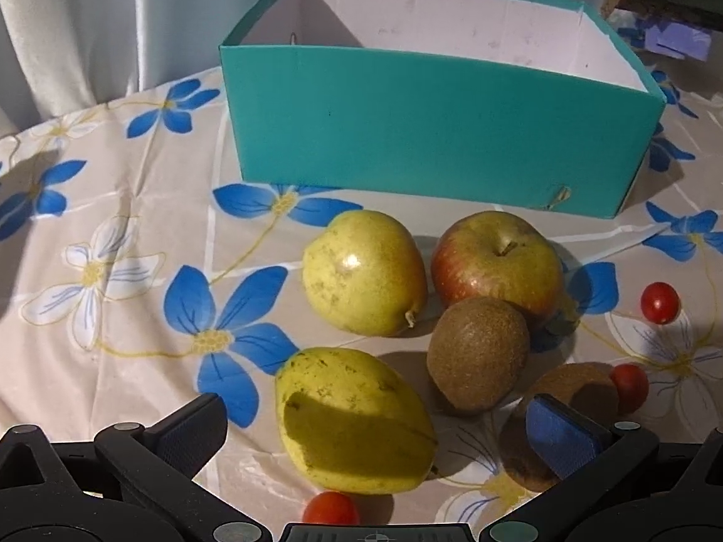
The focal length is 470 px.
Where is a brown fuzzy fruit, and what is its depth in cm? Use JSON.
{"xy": [480, 344], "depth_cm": 18.1}
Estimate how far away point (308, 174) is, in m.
0.32
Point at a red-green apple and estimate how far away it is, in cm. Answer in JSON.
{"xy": [490, 253], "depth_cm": 21.8}
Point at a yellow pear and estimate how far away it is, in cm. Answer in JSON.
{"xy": [365, 273], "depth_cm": 21.7}
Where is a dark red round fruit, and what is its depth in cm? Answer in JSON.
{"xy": [661, 302], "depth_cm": 24.9}
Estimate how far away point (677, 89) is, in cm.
49.4
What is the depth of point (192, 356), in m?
0.24
